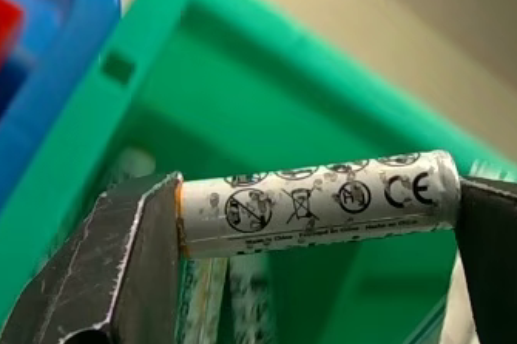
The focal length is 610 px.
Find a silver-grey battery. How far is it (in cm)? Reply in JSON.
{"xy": [397, 195], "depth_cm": 10.3}
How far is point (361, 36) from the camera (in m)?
0.246
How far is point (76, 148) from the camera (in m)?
0.119
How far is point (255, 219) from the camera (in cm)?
10.5
